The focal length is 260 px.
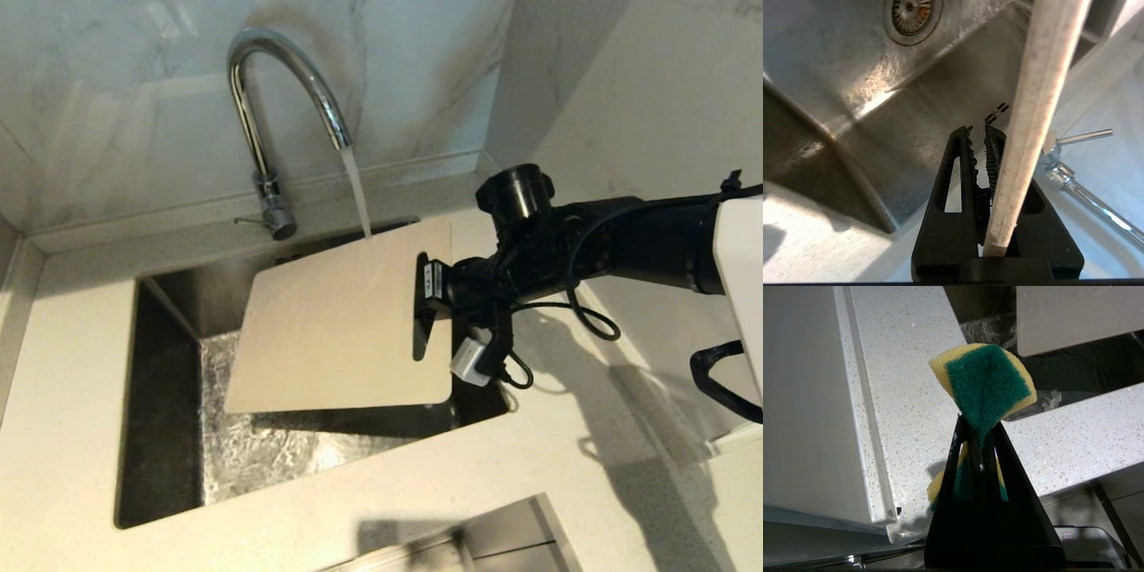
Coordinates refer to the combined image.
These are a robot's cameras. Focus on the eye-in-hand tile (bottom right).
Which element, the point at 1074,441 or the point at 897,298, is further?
the point at 897,298

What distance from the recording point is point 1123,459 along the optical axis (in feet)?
0.90

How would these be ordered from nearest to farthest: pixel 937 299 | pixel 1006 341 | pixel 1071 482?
pixel 1071 482 → pixel 937 299 → pixel 1006 341

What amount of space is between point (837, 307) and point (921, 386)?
0.479ft

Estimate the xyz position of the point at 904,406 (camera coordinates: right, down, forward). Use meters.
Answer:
(-0.058, -0.027, 0.311)

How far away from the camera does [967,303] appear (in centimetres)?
64.4

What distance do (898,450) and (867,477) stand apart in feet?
0.16

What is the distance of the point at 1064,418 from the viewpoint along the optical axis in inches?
11.89

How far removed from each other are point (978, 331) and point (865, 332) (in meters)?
0.39

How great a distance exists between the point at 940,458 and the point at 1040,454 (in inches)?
4.30

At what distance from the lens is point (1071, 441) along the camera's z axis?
287mm

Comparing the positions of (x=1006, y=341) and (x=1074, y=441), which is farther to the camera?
(x=1006, y=341)

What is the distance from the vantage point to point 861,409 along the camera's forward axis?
269 mm

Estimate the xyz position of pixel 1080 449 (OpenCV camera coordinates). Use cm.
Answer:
(13.9, 2.3, 28.2)

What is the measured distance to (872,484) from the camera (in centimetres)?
24.9

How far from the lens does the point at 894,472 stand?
0.902 ft

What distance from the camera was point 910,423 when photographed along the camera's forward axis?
0.990 ft

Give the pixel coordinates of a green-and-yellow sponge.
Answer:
(985, 382)
